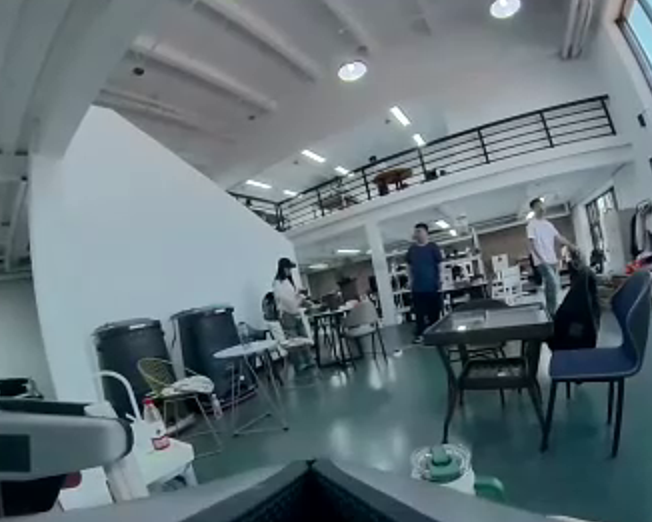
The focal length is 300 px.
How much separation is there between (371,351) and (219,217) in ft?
8.98

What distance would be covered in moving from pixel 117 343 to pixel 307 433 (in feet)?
5.33

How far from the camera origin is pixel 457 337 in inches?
53.13

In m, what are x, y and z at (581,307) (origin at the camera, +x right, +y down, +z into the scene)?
(1.482, 0.208, 1.458)

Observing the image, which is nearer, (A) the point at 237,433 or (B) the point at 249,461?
(B) the point at 249,461

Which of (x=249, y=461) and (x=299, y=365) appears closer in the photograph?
(x=249, y=461)

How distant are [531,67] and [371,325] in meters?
5.31

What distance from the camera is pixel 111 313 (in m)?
2.26

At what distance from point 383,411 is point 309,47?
21.097 ft

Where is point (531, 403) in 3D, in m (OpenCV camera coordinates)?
(1.333, 0.859, 1.594)

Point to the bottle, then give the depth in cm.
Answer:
(443, 467), 34.2 cm

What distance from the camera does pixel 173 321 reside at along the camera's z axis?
283.6cm

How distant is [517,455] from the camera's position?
112.8cm

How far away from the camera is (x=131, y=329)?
2112 mm

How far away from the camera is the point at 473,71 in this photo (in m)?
5.00

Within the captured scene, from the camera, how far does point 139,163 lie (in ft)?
9.90

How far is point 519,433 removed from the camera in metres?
1.31

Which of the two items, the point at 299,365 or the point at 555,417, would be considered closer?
the point at 555,417
